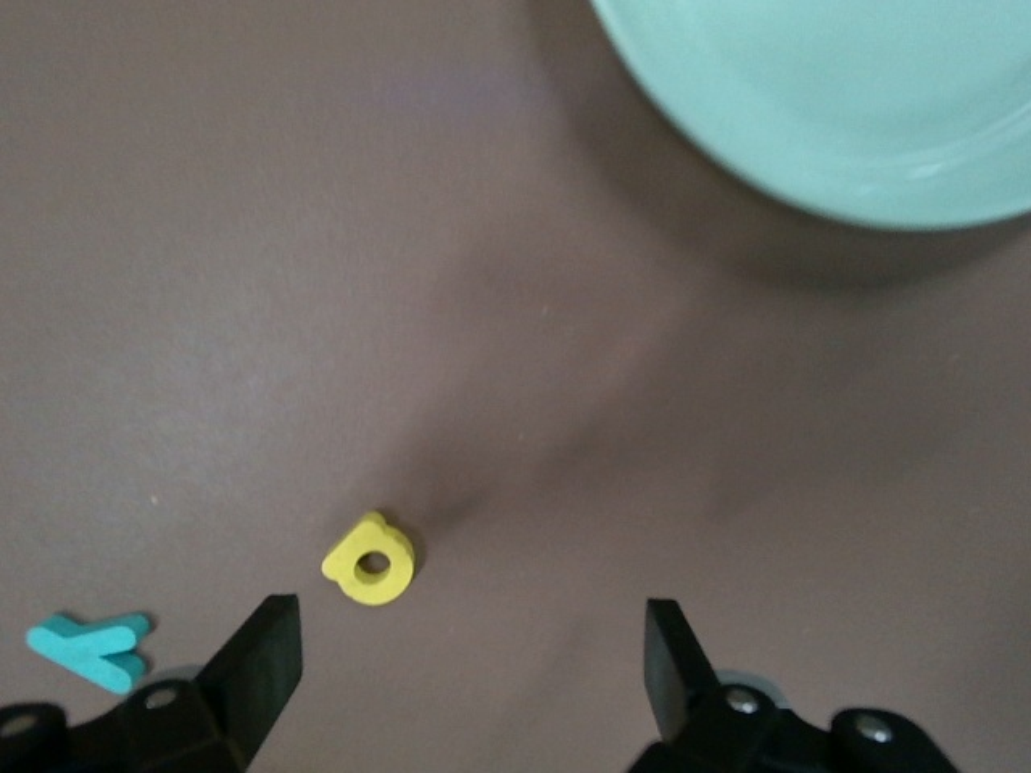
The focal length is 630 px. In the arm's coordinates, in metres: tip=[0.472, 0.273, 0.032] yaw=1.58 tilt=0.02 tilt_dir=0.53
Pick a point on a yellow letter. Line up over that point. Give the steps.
Yellow letter: at (371, 559)
Where the gripper would land: (484, 554)
Error right in the image ≈ -0.037 m
Error up in the image ≈ 0.000 m
Image right, in the arm's axes = (cos(yaw), sin(yaw)) = (cos(1.58), sin(1.58)) = (-0.009, 1.000)
Image up, in the arm's axes = (-sin(yaw), cos(yaw)) = (-1.000, -0.009)
Move = error right * image right + error up * image up = -0.037 * (-0.009, 1.000) + 0.000 * (-1.000, -0.009) = (0.000, -0.037) m
Target = tip + move = (0.472, 0.273) + (0.000, -0.037) = (0.472, 0.236) m
Distance to move = sqrt(0.000^2 + (-0.037)^2) = 0.037 m
Lined up before moving (within 0.02 m)? 0.037 >= 0.02, so no
